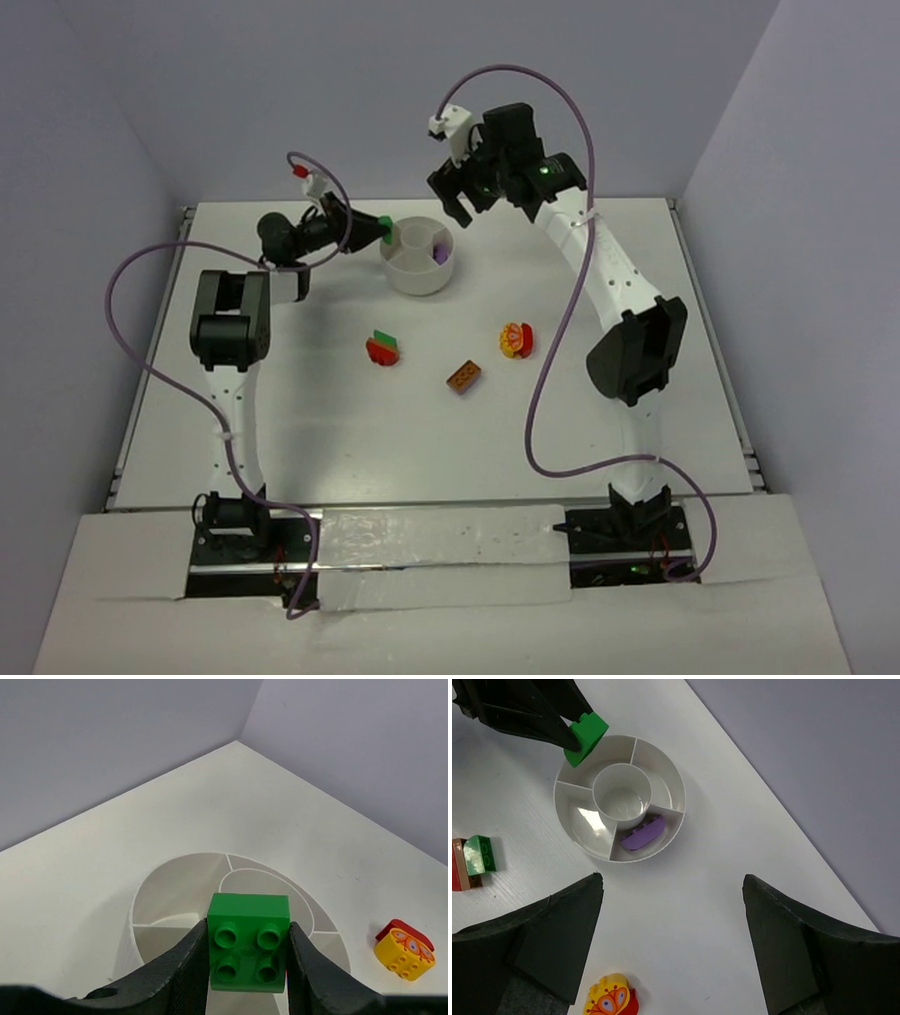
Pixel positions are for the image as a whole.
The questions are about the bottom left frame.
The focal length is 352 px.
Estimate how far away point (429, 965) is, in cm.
39.7
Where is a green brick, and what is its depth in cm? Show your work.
Position in the image: (247, 941)
Opposite edges: (246, 992), (249, 894)
Span in the image = √((249 - 246)² + (992 - 894)²) = 98 px
Real span ≈ 3.9 cm
Depth = focal length × real span / span in the image = 352 × 3.9 / 98 = 14.0 cm
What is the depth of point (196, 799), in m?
0.500
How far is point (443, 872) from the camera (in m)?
0.718
